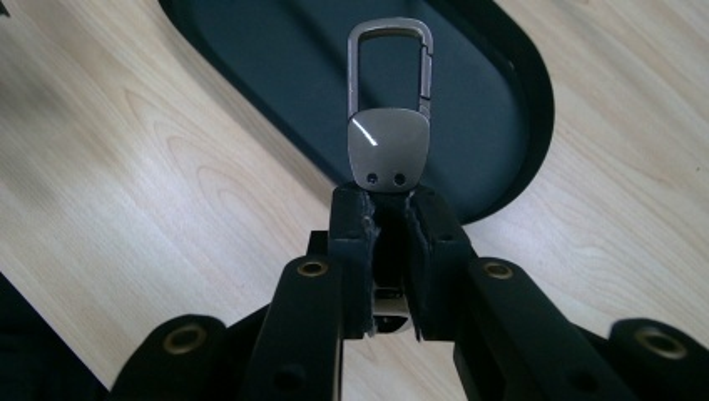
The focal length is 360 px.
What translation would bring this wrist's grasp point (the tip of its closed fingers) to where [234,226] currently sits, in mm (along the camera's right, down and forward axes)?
(-88, 11, 130)

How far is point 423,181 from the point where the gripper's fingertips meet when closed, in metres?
0.143

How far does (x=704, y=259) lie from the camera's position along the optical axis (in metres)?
0.248

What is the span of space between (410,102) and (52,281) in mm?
267

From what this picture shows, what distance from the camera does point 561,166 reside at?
0.252 meters

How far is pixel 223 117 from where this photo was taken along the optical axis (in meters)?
0.250

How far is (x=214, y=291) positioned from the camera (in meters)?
0.238

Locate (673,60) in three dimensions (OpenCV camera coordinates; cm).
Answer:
(23.2, -10.2, 26.3)

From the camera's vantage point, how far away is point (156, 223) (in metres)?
0.242

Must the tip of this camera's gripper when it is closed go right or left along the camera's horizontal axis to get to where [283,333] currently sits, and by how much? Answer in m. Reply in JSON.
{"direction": "left", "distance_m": 0.020}

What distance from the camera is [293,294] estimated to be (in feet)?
0.213

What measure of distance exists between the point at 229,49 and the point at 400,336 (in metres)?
0.228

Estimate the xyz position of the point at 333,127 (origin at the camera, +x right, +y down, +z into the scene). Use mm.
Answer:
(-14, -50, 250)

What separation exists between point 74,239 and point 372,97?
0.726 ft

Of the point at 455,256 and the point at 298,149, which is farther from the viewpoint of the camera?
the point at 298,149

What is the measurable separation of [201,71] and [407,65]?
0.144m

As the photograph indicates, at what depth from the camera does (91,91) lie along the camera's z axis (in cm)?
25.0

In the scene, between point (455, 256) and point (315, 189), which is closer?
point (455, 256)

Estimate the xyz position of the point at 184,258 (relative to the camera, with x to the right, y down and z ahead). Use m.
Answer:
(-0.112, 0.038, 0.240)

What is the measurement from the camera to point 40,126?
0.247m

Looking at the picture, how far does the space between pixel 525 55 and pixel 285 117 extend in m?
0.164

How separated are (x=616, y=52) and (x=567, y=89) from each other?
0.048 metres

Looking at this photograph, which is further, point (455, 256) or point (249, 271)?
point (249, 271)

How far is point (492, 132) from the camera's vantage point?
25.3 centimetres

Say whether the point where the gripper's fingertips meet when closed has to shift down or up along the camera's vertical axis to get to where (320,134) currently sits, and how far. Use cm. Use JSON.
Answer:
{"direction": "up", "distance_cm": 5.2}
